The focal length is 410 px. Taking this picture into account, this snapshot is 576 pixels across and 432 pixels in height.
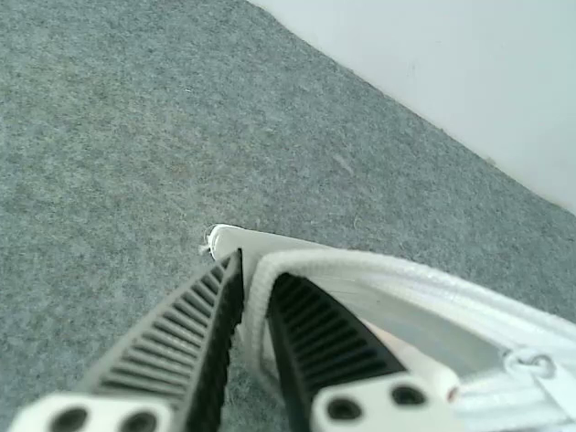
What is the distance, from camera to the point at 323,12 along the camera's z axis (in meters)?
0.430

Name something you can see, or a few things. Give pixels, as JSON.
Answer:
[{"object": "white pouch", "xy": [425, 289]}]

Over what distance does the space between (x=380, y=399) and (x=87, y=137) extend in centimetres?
29.1

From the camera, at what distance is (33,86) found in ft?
0.971

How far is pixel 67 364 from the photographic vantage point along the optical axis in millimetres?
226

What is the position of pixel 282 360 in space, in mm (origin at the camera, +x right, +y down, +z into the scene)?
(-1, 36, 101)

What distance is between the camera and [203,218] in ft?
0.998

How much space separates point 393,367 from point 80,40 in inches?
14.13

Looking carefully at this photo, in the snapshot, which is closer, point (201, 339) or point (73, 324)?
point (201, 339)

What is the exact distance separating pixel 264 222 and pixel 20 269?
16.4 cm

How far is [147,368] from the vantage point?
0.086 meters

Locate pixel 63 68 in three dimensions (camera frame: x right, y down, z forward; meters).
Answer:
(-0.172, -0.113, 0.317)

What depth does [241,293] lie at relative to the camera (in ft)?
0.445

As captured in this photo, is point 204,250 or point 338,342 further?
point 204,250

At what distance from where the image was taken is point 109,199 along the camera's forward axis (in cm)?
27.9

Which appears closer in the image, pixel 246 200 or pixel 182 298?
pixel 182 298

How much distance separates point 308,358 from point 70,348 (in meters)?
0.190

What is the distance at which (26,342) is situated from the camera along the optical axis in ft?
0.737
